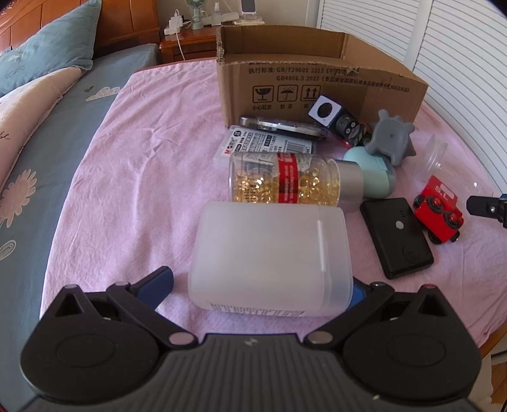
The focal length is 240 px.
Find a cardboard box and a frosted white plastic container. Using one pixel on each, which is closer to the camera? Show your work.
Cardboard box: pixel (273, 70), depth ≈ 18.4 cm
Frosted white plastic container: pixel (275, 259), depth ≈ 11.3 cm
Compare the depths: 11.3 < 18.4
Closer to the camera: frosted white plastic container
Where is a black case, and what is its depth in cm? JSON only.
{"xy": [404, 252], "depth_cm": 15.0}
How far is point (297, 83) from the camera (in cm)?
19.8
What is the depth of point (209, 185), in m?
0.195
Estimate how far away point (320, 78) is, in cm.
19.4
